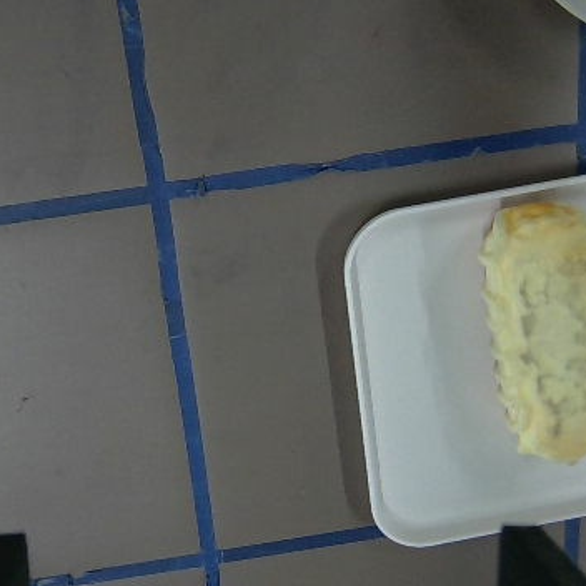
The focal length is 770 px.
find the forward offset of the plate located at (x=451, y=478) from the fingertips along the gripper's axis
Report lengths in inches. About 12.4 inches along the axis.
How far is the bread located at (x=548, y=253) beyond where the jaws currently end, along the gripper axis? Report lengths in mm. 245 millimetres.
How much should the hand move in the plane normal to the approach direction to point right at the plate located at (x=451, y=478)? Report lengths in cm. It's 14.4 centimetres to the right and 10.5 centimetres down.
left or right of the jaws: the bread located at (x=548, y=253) Right, I think.
